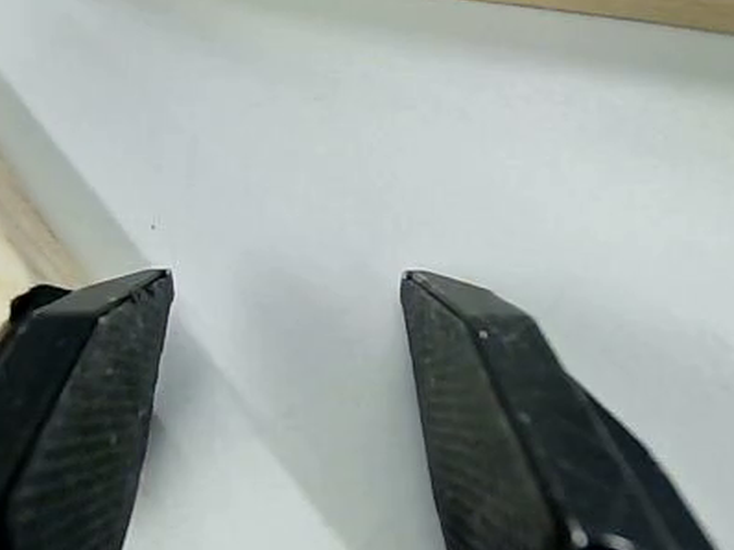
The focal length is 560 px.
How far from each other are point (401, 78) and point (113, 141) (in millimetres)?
71

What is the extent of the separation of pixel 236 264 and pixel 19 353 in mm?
57

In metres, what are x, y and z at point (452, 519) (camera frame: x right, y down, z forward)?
(0.011, 0.031, 0.075)

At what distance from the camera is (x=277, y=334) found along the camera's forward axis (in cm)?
10.6

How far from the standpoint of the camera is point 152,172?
0.125 m

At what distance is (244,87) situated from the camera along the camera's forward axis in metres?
0.127

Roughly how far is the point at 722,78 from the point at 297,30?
3.31 inches

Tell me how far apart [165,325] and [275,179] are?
44mm

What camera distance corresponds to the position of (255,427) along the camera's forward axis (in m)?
0.101

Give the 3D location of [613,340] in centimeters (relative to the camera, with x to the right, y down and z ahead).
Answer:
(3.9, 1.0, 9.5)

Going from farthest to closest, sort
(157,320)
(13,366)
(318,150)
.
(318,150), (157,320), (13,366)

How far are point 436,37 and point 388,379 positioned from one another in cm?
7.2

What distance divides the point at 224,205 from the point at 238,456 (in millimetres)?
52

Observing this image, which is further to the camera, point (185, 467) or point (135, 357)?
point (185, 467)

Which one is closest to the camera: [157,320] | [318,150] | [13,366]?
[13,366]

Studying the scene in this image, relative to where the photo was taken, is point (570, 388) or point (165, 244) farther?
point (165, 244)

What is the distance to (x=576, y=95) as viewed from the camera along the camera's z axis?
108mm

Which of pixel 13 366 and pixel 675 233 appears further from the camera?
pixel 675 233

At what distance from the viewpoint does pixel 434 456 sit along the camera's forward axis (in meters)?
0.080

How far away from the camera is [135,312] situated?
0.250 feet

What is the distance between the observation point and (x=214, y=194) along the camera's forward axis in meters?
0.120

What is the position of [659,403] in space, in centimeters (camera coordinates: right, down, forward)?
(4.4, 1.9, 9.1)

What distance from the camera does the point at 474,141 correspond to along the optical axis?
0.110 m
